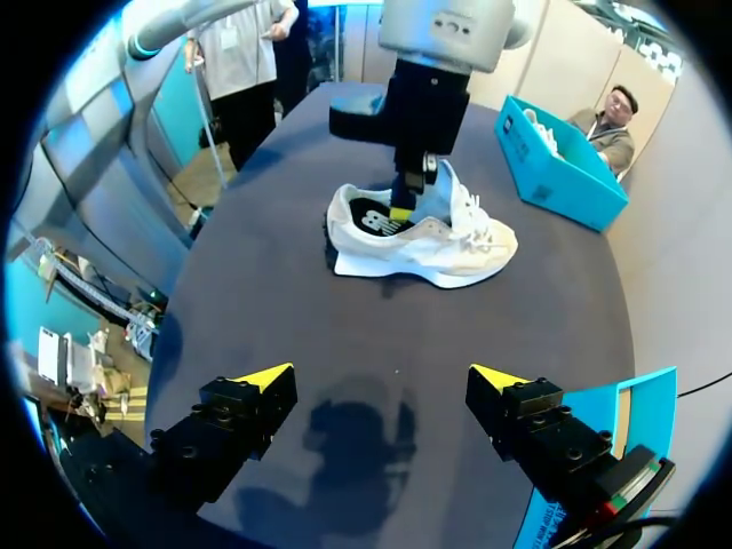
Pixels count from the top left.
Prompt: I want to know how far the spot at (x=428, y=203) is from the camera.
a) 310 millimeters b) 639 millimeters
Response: a

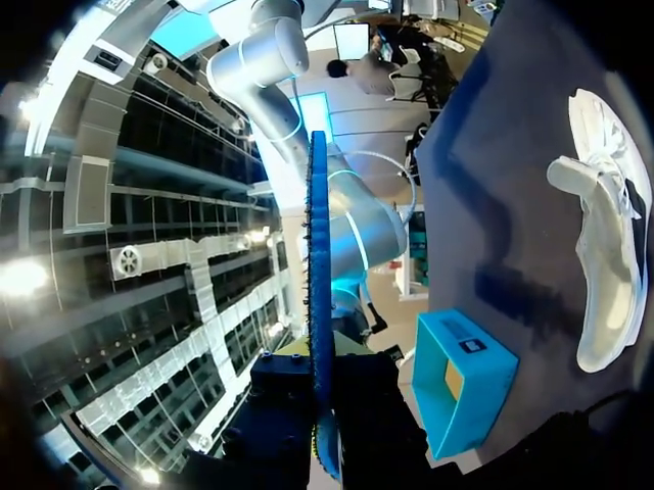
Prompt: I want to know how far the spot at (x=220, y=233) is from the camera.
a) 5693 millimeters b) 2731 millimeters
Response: a

